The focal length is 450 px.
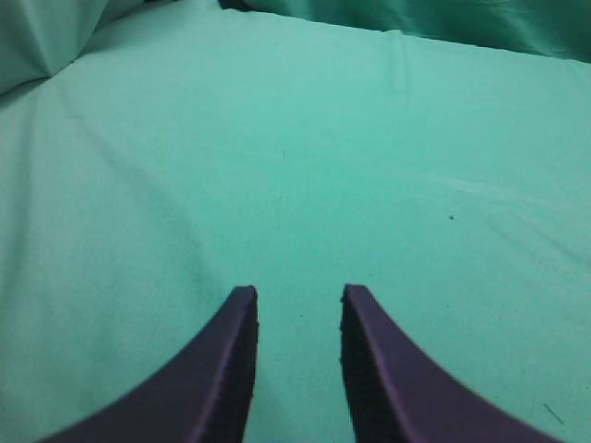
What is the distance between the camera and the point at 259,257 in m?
0.303

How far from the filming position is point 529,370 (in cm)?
25.4

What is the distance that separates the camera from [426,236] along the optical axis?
0.329 meters

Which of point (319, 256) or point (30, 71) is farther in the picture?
point (30, 71)

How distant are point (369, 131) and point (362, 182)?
8.0 cm

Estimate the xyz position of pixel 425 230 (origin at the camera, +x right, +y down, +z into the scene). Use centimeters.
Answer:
(9.5, 1.8, 33.4)

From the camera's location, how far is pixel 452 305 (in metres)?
0.285

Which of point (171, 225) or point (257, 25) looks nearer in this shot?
point (171, 225)

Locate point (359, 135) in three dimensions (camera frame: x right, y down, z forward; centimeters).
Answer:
(6.0, -6.7, 42.6)

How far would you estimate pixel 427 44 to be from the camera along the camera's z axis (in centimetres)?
59.0

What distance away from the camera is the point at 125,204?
1.090 feet

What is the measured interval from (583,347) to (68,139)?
402mm

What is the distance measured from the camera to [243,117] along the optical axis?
43.2 cm

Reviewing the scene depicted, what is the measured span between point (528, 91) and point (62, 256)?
0.503 meters

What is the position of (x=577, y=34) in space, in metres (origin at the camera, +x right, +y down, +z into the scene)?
(0.377, -0.230, 0.611)

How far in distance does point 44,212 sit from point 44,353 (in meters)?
0.115

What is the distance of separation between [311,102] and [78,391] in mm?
330

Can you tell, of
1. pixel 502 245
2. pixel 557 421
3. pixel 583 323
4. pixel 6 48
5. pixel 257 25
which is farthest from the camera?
pixel 257 25

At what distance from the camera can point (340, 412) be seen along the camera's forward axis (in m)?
0.228

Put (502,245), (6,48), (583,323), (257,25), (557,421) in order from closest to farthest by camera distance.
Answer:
(557,421)
(583,323)
(502,245)
(6,48)
(257,25)

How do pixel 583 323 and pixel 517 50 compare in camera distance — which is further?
pixel 517 50

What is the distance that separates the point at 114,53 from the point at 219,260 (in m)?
0.321

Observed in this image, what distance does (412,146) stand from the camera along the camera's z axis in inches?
16.42
